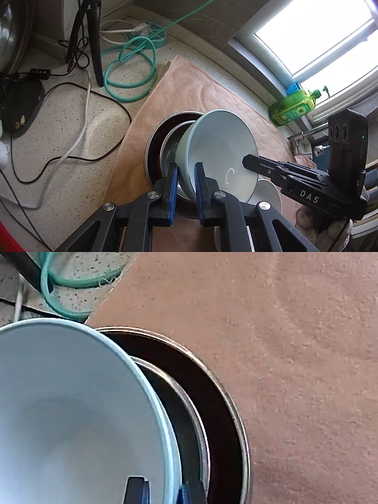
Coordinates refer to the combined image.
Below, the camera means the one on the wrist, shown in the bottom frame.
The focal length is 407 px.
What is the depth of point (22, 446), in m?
0.166
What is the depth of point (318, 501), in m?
0.201
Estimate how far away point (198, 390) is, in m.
0.171
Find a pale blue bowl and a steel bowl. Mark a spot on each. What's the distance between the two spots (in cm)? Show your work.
Pale blue bowl: pixel (45, 446), depth ≈ 16.6 cm
Steel bowl: pixel (189, 433), depth ≈ 16.6 cm
Difference in the image plane ≈ 6.1 cm
Depth difference = 16.6 - 16.6 = 0.0 cm
Straight-line distance = √(difference in the image plane² + depth difference²) = √(6.1² + 0.0²) = 6.1 cm
